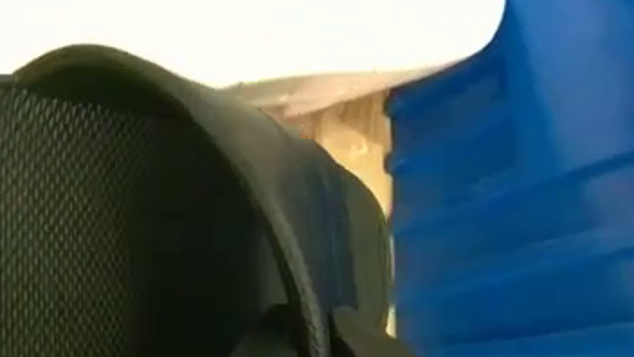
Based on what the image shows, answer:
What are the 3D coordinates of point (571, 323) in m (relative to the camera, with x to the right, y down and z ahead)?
(0.081, 0.047, 0.191)

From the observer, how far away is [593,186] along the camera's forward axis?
0.201 m

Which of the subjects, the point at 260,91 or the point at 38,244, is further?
the point at 260,91

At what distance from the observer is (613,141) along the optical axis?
201mm

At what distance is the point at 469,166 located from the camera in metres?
0.243

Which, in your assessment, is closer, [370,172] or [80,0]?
[80,0]

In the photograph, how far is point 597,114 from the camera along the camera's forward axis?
0.209 meters

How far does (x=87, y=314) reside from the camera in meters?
0.114

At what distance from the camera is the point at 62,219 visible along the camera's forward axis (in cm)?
11.5

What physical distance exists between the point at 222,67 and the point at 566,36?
13.6cm

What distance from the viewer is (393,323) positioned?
24.3 cm

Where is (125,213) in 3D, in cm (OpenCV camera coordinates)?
(-4.1, 0.7, 12.1)

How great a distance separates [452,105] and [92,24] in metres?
0.160

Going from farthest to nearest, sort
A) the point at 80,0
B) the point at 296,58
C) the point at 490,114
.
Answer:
the point at 490,114 → the point at 296,58 → the point at 80,0

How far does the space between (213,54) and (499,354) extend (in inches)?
5.45

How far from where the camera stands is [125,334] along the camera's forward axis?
0.118 metres

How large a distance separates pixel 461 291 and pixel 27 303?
0.162 metres

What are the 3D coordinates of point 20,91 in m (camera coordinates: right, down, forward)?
(-0.060, -0.018, 0.115)

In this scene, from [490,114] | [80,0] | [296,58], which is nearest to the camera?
[80,0]

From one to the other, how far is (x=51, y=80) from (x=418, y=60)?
0.129 meters

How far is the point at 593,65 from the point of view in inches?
8.54

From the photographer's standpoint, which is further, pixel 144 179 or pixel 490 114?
pixel 490 114

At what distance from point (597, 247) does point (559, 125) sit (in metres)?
0.048
